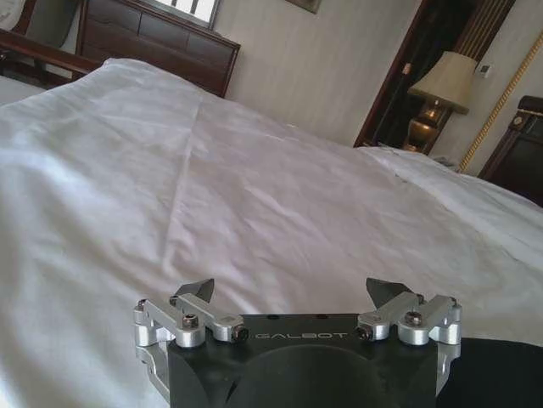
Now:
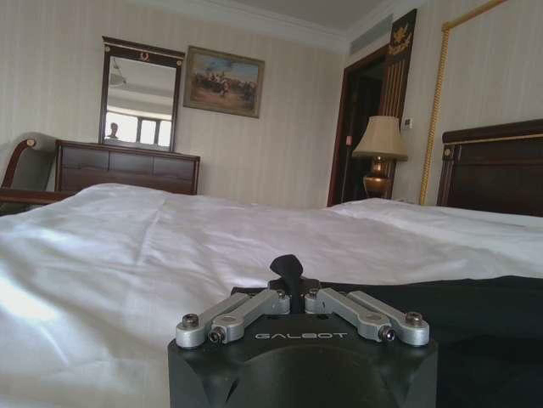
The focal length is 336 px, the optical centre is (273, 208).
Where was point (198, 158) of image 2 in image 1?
[238, 46]
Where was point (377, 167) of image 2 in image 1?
[430, 113]
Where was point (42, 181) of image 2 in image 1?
[63, 29]
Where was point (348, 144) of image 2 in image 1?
[404, 72]
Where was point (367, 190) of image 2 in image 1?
[410, 136]
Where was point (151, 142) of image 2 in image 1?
[188, 10]
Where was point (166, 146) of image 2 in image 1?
[206, 21]
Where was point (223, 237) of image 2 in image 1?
[265, 203]
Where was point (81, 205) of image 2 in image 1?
[101, 94]
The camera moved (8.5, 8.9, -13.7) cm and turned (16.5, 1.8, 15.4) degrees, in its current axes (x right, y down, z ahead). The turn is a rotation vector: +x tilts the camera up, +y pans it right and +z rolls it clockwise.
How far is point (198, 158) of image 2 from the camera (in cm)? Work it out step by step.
Match in image 1: (238, 46)
Lens distortion: small
Corrected for the turn = (238, 46) rotated by (-16.5, -1.8, -15.4) degrees = (204, 167)
Disparity in y = 167 − 158 = 9 px, too small to triangulate
Depth ≈ 304.9 cm
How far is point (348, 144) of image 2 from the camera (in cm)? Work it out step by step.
Match in image 1: (404, 72)
Lens distortion: small
Corrected for the turn = (404, 72) rotated by (-16.5, -1.8, -15.4) degrees = (357, 150)
Disparity in x = 357 − 348 = 9 px, too small to triangulate
Depth ≈ 383.9 cm
